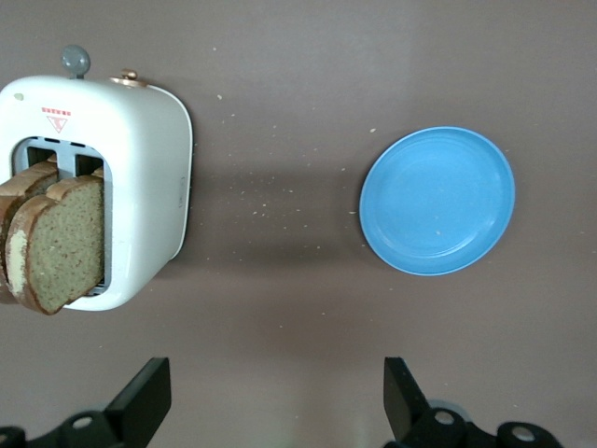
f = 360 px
**Question:** Trimming one side off the image so that the toaster is cut out, which side goes, the left or right?
**Answer:** left

**Question:** If something struck the toaster on its right as seen in the photo, would the toaster move toward the edge or the middle of the frame?
**Answer:** the edge

